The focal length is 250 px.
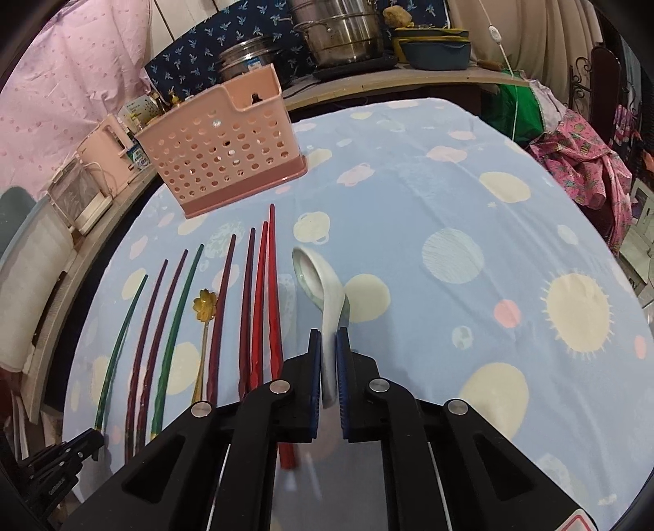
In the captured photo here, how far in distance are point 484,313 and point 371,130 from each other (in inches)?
12.23

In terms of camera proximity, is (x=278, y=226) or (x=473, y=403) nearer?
(x=473, y=403)

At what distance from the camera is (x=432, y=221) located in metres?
0.188

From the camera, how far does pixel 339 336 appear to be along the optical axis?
0.109m

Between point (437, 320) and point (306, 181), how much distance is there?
213mm

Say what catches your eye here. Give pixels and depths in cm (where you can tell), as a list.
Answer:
- basket (222, 148): 24.9 cm
- white ceramic spoon (316, 278)
- chair (604, 77)

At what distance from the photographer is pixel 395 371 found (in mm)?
130

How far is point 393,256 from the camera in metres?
0.178

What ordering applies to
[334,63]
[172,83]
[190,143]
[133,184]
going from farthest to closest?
[172,83] → [334,63] → [133,184] → [190,143]

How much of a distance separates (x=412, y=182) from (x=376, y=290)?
0.408ft

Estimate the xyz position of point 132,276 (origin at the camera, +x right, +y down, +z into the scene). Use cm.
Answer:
(-27.4, 0.3, 27.7)

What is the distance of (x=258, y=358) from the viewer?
0.510ft

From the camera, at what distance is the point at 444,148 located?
0.834 feet

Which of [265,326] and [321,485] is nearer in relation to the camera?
[321,485]

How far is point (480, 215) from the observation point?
17.7 cm

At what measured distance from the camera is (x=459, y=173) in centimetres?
21.7

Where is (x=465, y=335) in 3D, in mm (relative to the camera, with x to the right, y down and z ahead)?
(80, 35, 130)

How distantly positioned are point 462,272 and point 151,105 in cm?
148.0
